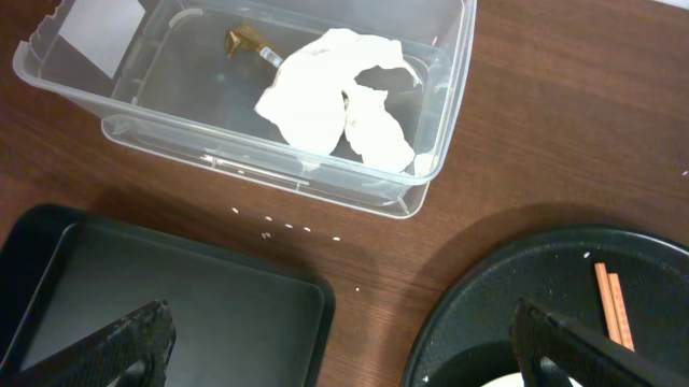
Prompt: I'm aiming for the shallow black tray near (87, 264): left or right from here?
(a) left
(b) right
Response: a

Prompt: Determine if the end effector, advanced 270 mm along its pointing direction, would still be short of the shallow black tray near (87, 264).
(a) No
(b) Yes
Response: a

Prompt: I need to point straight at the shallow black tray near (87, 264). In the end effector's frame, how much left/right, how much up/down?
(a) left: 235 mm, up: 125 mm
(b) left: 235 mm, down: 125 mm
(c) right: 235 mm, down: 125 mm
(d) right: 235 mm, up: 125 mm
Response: b

